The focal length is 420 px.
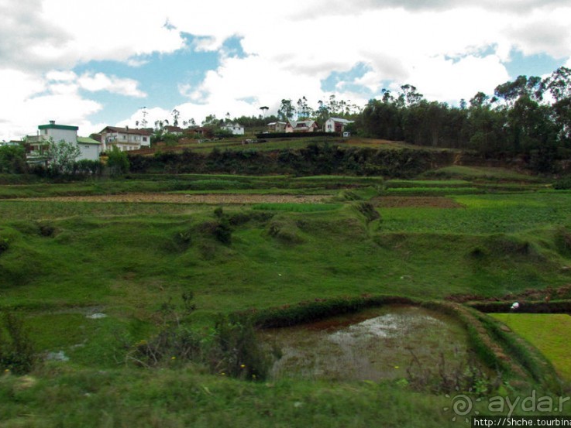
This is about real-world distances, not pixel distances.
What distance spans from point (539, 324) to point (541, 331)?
0.53 meters

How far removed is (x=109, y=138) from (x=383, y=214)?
64.7 m

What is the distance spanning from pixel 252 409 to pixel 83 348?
663cm

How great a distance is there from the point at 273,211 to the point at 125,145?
6398cm

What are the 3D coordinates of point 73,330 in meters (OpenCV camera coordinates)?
(-5.75, 3.17, 11.18)

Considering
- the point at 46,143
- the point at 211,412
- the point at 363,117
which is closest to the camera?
the point at 211,412

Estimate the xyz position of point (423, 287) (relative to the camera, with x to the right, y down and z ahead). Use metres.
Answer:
(5.21, 2.78, 15.76)

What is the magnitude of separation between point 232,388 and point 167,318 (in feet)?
23.1

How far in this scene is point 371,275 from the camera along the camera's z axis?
55.8 ft

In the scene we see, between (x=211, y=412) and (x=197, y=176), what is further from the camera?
(x=197, y=176)

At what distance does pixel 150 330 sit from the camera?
38.7 feet

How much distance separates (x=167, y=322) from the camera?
11933mm

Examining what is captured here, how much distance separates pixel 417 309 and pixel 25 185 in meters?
38.8

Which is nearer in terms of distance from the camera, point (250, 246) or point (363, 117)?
point (250, 246)

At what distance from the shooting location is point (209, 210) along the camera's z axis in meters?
26.3

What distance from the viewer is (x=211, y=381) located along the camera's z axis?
20.4 ft

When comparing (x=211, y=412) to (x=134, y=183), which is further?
(x=134, y=183)

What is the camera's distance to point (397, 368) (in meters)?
10.2

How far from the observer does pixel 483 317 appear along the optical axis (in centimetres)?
1296

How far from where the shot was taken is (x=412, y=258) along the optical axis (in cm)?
1878

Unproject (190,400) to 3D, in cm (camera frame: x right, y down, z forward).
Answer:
(-127, 252, 559)

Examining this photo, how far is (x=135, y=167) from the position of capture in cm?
5879

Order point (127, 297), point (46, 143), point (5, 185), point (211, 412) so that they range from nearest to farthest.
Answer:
1. point (211, 412)
2. point (127, 297)
3. point (5, 185)
4. point (46, 143)
